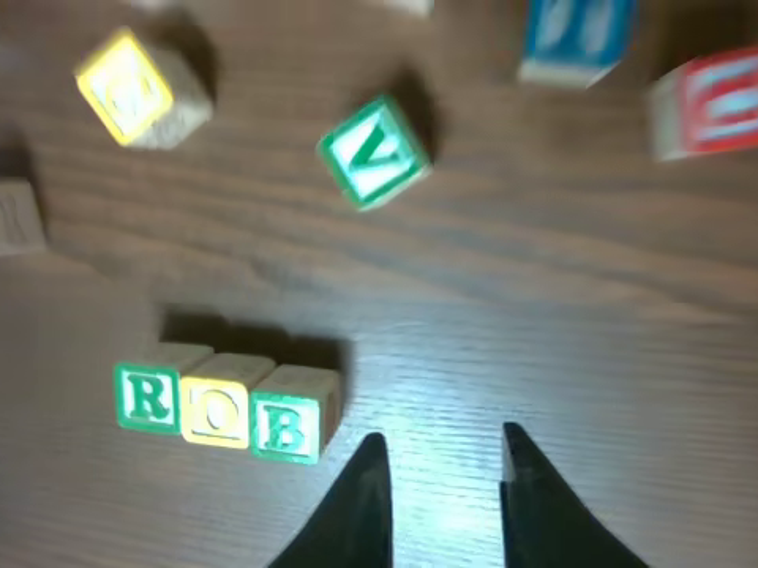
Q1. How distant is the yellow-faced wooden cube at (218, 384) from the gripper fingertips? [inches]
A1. 5.7 in

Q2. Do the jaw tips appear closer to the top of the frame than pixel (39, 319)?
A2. no

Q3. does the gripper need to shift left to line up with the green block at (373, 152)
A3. yes

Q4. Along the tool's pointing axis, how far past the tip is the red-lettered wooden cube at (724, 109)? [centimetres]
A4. 10.4 cm

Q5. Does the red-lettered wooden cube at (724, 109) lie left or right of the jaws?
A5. right

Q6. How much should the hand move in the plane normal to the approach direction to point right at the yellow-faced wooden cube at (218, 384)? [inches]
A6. left: 3.5 in, then down: 2.2 in

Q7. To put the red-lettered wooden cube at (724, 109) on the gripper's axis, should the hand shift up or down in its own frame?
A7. up

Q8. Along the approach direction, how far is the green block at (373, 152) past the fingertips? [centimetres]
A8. 11.5 cm

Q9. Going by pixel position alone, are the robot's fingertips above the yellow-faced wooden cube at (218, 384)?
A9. no

